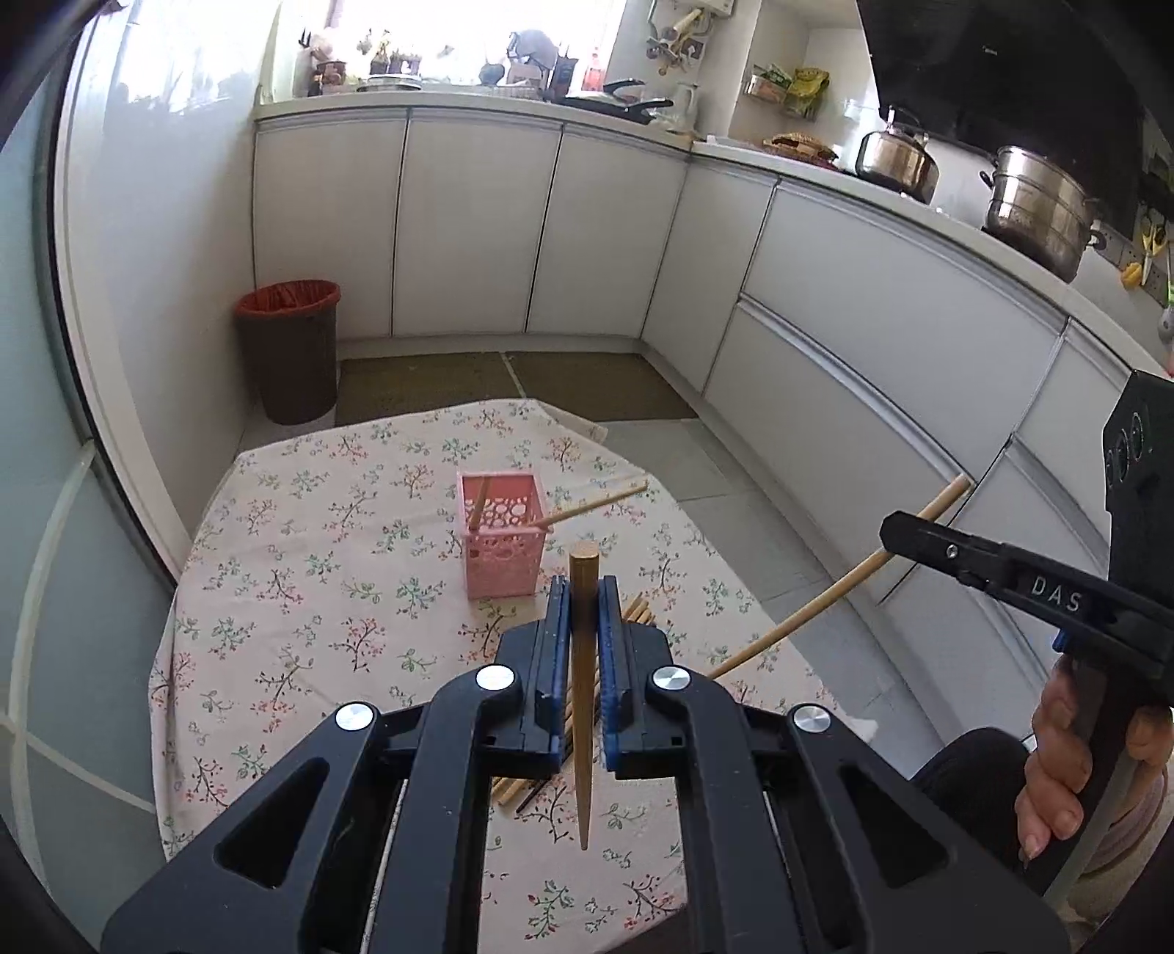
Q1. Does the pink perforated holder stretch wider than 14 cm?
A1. No.

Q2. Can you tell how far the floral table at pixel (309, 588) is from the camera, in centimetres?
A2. Roughly 37.4 cm from the viewpoint.

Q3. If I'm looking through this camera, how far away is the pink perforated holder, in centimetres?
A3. I'd estimate 37.1 cm.

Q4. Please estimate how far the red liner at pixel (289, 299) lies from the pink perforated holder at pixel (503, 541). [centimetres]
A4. Best guess: 98.0 cm.

